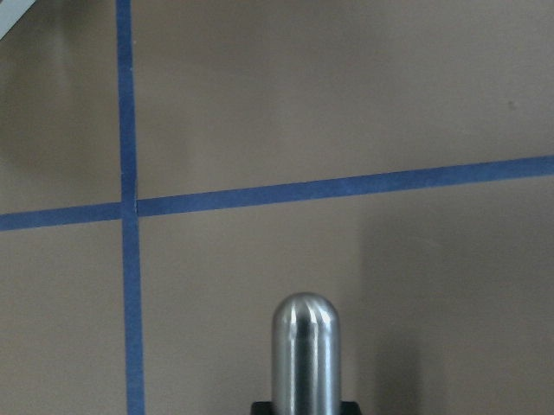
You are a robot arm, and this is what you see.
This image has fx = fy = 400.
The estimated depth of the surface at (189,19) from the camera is 23.6 centimetres.
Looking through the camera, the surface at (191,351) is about 20.7 centimetres away.
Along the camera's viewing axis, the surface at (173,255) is 21.6 centimetres out.
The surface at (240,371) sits 20.1 centimetres from the camera.
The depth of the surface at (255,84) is 22.3 centimetres.
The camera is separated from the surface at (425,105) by 20.7 centimetres.
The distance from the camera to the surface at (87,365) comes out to 21.5 centimetres.
